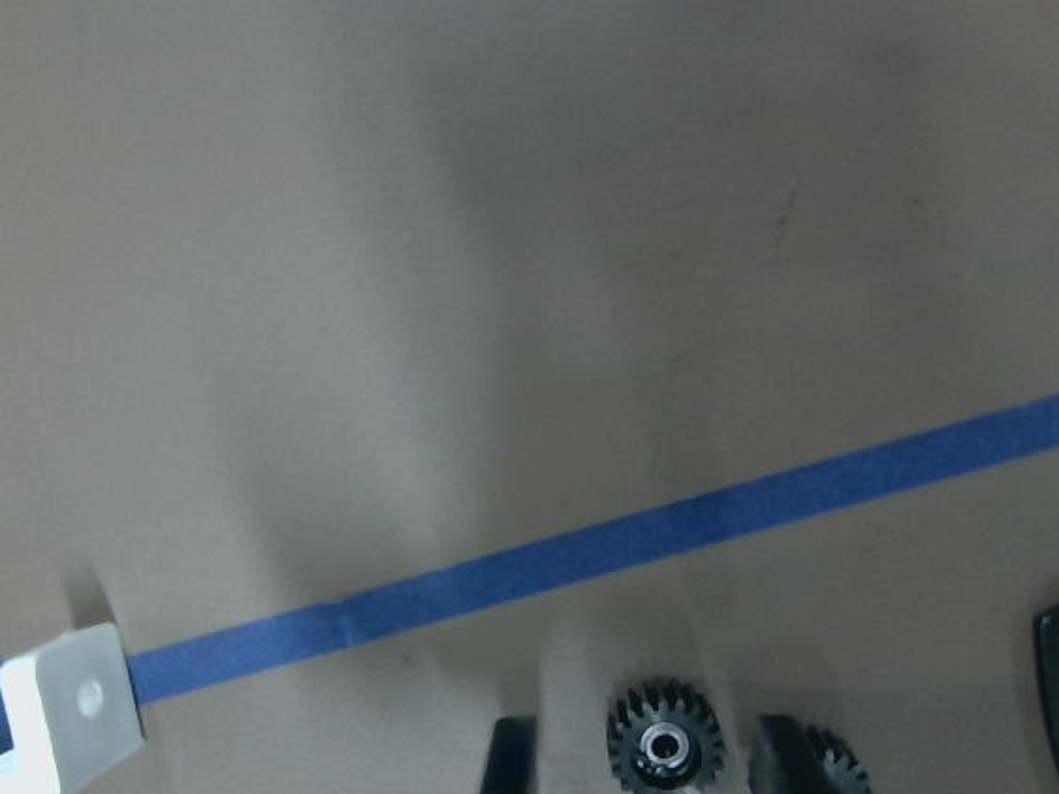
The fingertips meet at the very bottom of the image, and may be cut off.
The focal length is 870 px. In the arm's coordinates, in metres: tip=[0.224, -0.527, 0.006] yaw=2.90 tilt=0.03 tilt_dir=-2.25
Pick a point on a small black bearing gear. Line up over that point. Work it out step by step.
Small black bearing gear: pixel (666, 747)
Where the gripper would land: (641, 749)
Error right in the image ≈ 0.005 m
Error up in the image ≈ 0.000 m
Image right, in the arm's axes = (cos(yaw), sin(yaw)) = (cos(2.90), sin(2.90)) = (-0.971, 0.239)
Image up, in the arm's axes = (-sin(yaw), cos(yaw)) = (-0.239, -0.971)
Move = error right · image right + error up · image up = 0.005 · (-0.971, 0.239) + 0.000 · (-0.239, -0.971) = (-0.005, 0.001) m
Goal = tip + move = (0.224, -0.527) + (-0.005, 0.001) = (0.219, -0.526) m
Distance to move = √((-0.005)² + 0.001²) = 0.005 m
Lined up before the move (within 0.02 m)? 0.005 < 0.02, so yes
